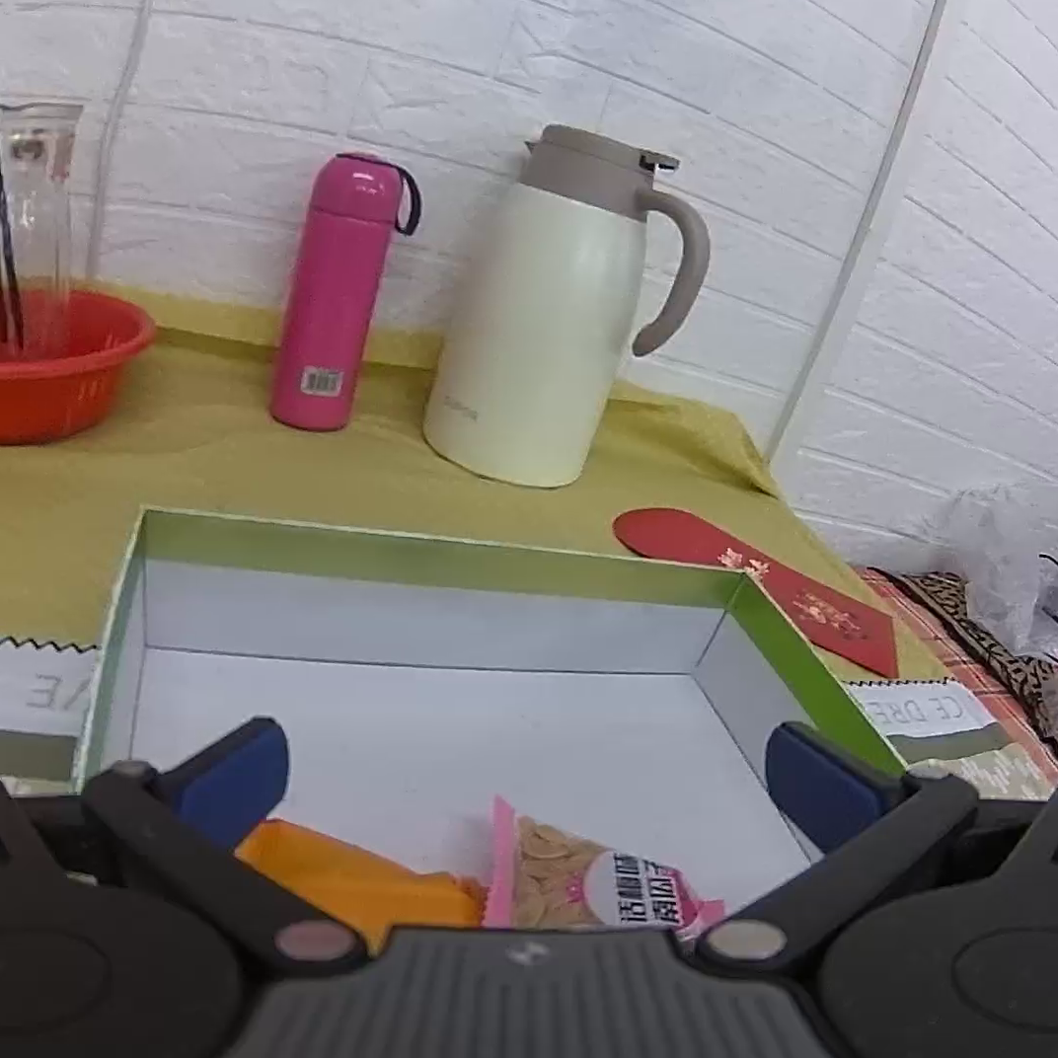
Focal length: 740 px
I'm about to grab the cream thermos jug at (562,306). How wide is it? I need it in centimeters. 14.3
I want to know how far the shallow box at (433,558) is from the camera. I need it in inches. 11.6
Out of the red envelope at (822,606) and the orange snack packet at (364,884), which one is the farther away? red envelope
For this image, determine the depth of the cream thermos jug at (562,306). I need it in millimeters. 483
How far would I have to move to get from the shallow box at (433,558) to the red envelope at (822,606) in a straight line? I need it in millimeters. 336
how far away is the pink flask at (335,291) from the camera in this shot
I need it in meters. 0.470
